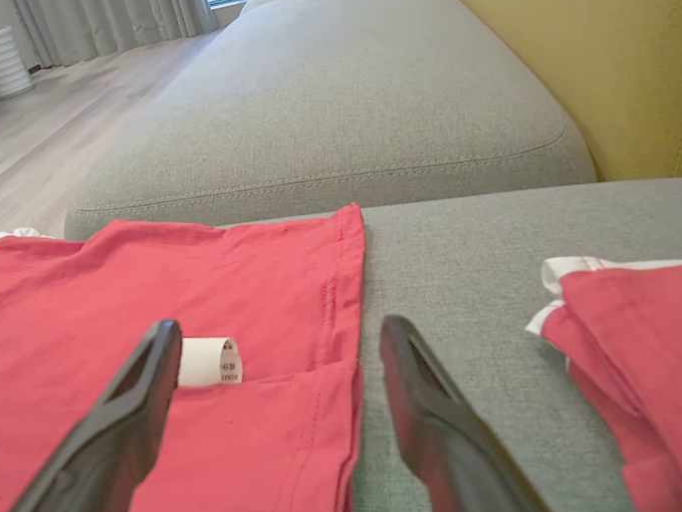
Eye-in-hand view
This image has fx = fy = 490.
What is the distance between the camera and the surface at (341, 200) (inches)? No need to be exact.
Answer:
18 in
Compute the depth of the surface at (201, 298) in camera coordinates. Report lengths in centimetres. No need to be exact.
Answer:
25 cm
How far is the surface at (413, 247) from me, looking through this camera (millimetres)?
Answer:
274 mm
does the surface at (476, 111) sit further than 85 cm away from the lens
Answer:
no
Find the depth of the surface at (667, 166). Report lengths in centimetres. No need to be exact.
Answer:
43 cm
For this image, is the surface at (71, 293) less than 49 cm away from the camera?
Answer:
yes
